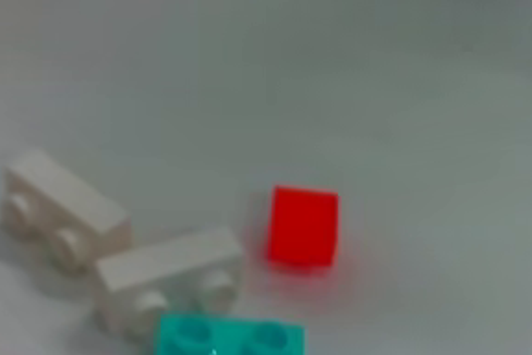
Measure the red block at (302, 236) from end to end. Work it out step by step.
Real span: about 1.9 cm
Endpoints: (299, 267), (308, 190)
Span in pixels = sqrt((308 - 299)^2 + (267 - 190)^2) = 78 px
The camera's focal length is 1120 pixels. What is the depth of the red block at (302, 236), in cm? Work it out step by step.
Depth = focal length * real span / span in pixels = 1120 * 1.9 / 78 = 27.3 cm
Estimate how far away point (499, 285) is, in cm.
26.4
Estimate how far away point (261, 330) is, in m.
0.234
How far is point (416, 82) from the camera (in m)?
0.316
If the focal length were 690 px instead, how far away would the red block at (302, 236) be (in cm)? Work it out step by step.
Depth = focal length * real span / span in pixels = 690 * 1.9 / 78 = 16.8 cm
